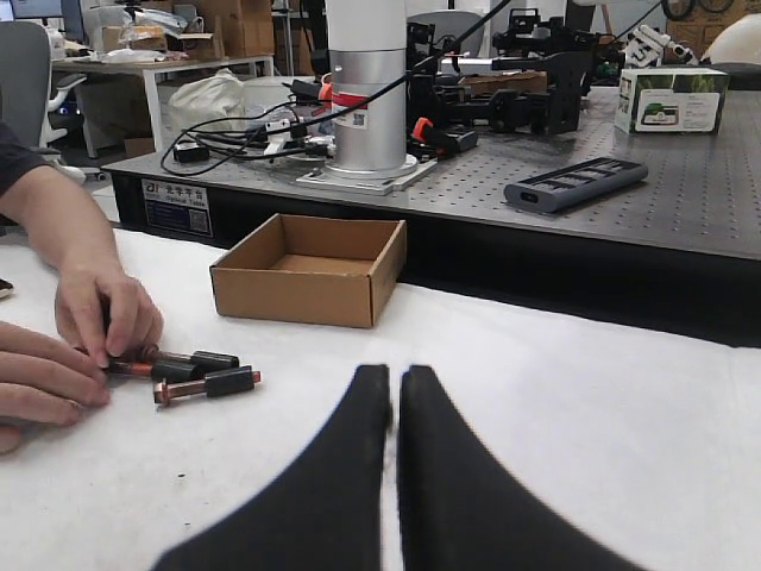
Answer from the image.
To grasp the cardboard box at (661, 100), what opening width is needed? Tell me briefly.
=> The real width of the cardboard box at (661, 100) is roughly 3.6in.
Could you work out the distance between the cardboard box at (661, 100) and the black sleeve at (17, 159)? Tell me briefly.
=> Going straight from the cardboard box at (661, 100) to the black sleeve at (17, 159) covers 34.0in.
Compute the depth of the cardboard box at (661, 100) in camera coordinates. Tell me briefly.
=> From the lens, the cardboard box at (661, 100) is about 34.7in away.
